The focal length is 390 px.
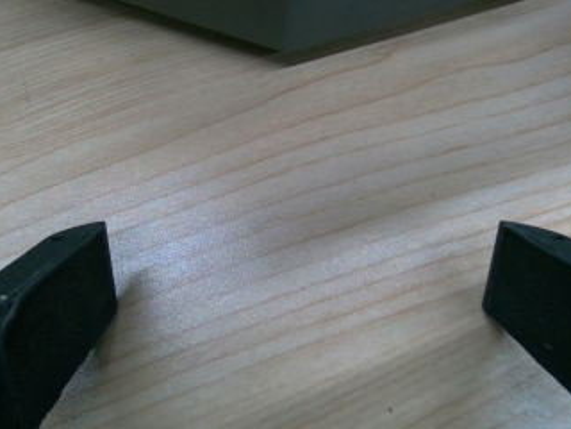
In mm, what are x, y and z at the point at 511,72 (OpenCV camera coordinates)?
(96, -61, 171)

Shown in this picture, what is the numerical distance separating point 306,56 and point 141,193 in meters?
0.095

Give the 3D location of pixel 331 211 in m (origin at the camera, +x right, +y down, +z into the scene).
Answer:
(0.016, -0.001, 0.139)

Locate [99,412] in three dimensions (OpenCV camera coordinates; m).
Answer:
(-0.050, 0.053, 0.101)

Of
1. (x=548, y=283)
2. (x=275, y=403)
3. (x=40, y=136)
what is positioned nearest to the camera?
(x=548, y=283)

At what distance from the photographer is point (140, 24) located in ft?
0.588

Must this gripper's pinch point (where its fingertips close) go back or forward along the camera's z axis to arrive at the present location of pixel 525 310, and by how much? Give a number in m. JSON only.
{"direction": "back", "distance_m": 0.027}

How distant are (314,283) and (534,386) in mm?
70

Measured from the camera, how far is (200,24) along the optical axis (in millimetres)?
166

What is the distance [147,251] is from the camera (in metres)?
0.127

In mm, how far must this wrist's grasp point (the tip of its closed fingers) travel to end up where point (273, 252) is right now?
19

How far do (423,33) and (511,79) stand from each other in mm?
43

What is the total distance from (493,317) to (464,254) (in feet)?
0.075

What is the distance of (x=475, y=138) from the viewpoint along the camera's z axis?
154 millimetres

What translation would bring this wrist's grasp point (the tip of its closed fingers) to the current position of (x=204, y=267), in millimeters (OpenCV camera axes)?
(-29, 10, 13)

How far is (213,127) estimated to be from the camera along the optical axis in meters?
0.152

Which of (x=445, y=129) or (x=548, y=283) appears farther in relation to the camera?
(x=445, y=129)

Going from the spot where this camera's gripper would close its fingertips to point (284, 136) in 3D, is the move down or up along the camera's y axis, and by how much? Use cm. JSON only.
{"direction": "up", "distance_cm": 3.7}

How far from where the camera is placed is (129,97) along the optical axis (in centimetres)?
15.8

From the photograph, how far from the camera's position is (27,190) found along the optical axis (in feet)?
0.440

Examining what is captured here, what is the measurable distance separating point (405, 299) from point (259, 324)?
0.047 meters

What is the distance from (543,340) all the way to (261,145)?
10.3cm

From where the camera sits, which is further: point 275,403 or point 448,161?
point 448,161

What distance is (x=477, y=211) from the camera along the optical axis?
14.0cm

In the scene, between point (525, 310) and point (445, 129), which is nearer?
point (525, 310)

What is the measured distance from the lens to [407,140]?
0.152m

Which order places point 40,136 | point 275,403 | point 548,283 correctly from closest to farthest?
point 548,283, point 275,403, point 40,136
